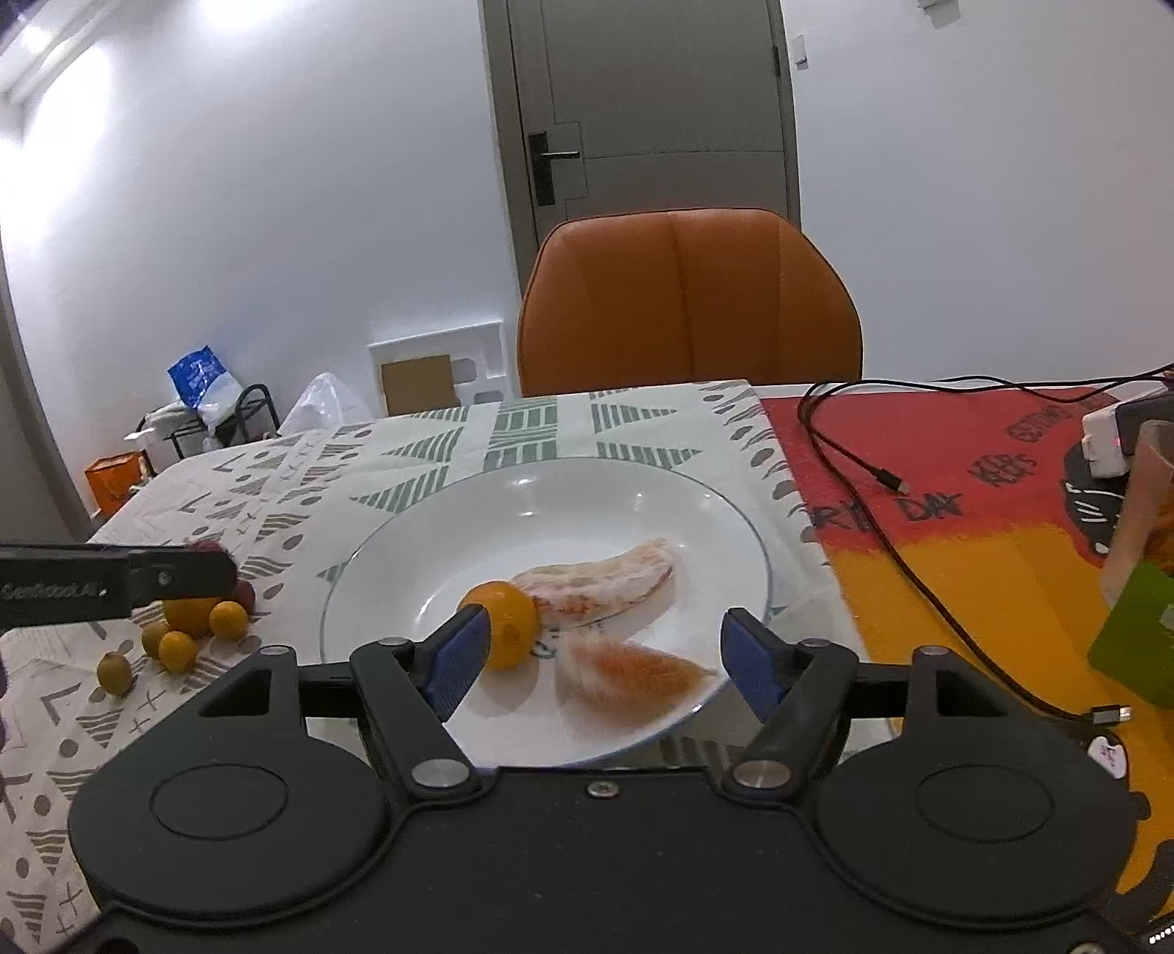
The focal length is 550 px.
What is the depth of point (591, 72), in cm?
128.2
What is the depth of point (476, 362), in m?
1.717
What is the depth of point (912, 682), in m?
0.074
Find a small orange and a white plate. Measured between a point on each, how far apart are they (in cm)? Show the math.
Small orange: at (515, 627), depth ≈ 22.6 cm
White plate: at (495, 525), depth ≈ 31.5 cm
Difference in the image plane ≈ 4.5 cm
Depth difference = 31.5 − 22.6 = 8.9 cm
Distance = √(difference in the image plane² + depth difference²) = √(4.5² + 8.9²) = 10.0 cm
